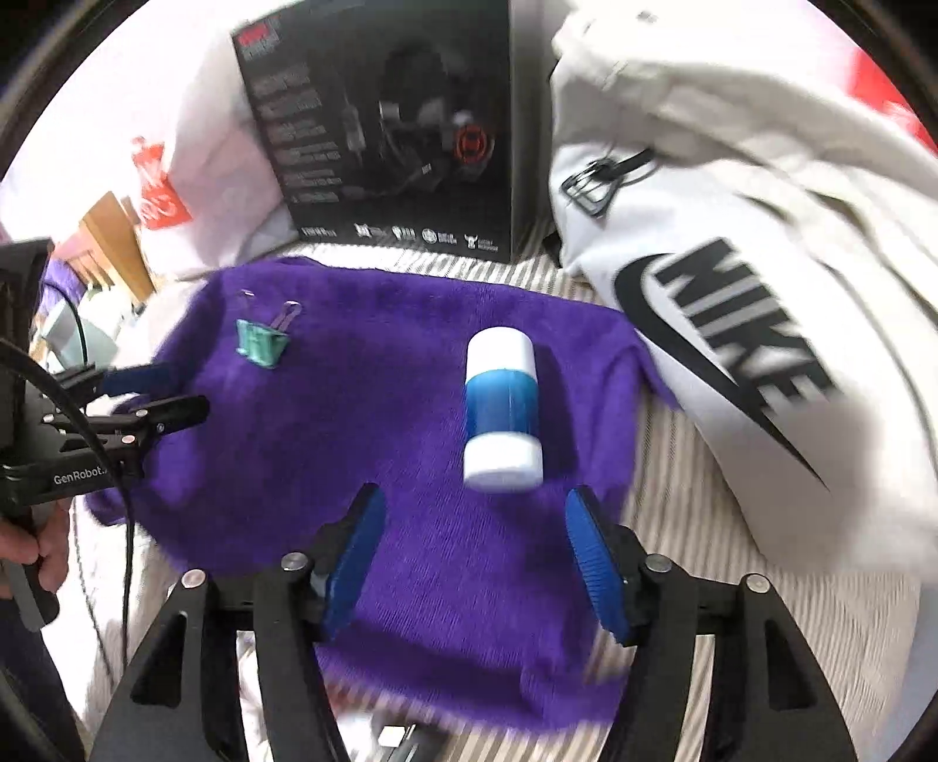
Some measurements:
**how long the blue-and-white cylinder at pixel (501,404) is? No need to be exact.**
8 centimetres

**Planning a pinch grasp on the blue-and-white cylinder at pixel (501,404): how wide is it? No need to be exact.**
3 centimetres

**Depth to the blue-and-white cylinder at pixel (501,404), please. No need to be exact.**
16 centimetres

